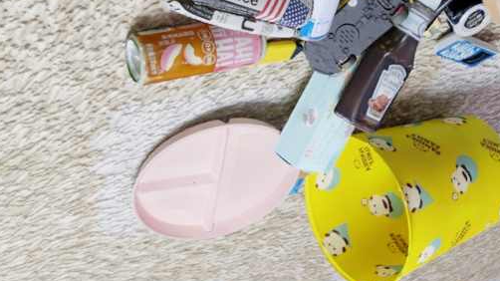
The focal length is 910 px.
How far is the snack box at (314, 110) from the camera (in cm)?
118.9
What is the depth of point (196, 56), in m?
0.976
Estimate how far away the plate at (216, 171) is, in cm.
122.2
